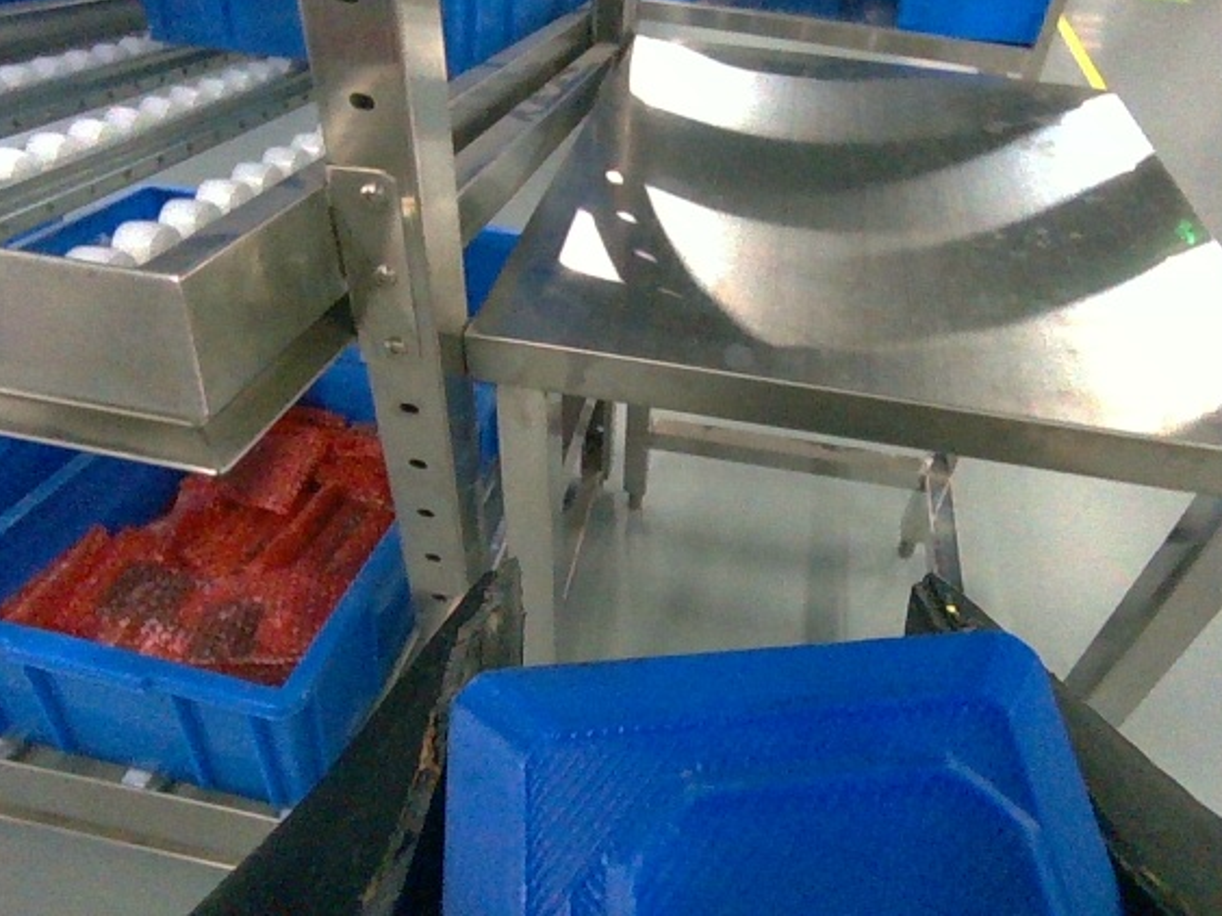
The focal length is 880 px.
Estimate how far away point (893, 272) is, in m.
0.65
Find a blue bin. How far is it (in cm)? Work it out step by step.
Position in the image: (873, 775)
Edges: (448, 774), (1079, 774)
Apparent size = 1079 - 448 = 631 px
Physical size ≈ 4.6 cm
Distance from the camera = focal length × physical size / apparent size = 880 × 4.6 / 631 = 6.4 cm
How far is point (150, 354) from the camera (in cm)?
36.3
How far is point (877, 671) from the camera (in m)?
0.07
